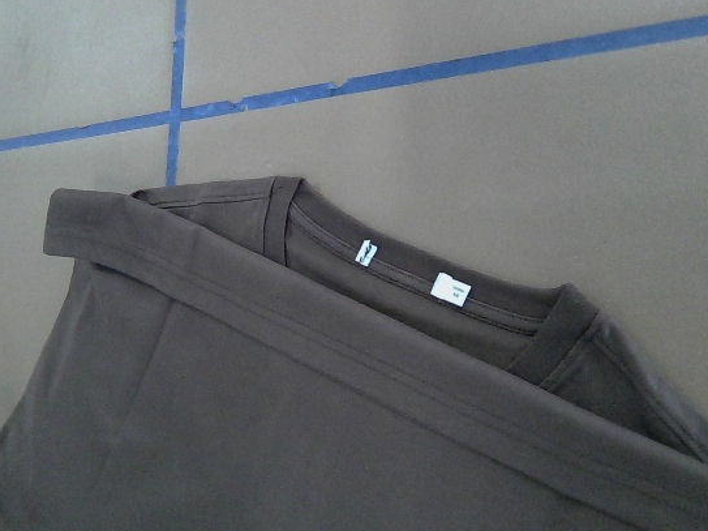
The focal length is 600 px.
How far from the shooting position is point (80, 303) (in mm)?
442

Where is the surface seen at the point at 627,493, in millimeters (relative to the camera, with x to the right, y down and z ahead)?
(124, 104, 281)

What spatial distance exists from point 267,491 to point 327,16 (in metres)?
0.295

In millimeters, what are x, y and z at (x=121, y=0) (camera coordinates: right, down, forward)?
(-183, -209, 463)

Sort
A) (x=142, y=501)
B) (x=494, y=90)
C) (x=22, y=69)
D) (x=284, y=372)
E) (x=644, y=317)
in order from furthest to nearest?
1. (x=22, y=69)
2. (x=142, y=501)
3. (x=284, y=372)
4. (x=494, y=90)
5. (x=644, y=317)

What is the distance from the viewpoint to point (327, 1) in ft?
1.247

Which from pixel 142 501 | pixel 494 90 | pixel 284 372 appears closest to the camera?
pixel 494 90

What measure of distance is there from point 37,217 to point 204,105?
7.02 inches

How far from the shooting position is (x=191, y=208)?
1.338 ft

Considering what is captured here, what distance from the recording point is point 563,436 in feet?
0.970

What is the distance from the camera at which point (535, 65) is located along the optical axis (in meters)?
0.320

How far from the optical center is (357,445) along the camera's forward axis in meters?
0.340

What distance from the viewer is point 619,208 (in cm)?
29.6

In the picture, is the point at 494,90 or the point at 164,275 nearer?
the point at 494,90

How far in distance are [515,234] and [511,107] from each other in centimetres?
6.9

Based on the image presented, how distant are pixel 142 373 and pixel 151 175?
0.459 ft

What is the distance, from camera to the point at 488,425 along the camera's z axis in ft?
1.021

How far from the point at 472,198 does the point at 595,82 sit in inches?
3.28

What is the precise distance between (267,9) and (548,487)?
0.334 metres

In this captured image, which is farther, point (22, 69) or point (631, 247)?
point (22, 69)

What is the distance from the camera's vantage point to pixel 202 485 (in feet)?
1.244

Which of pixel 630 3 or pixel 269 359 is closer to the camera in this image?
pixel 630 3

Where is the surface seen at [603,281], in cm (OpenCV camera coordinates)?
(12.0, 0.7, 29.5)
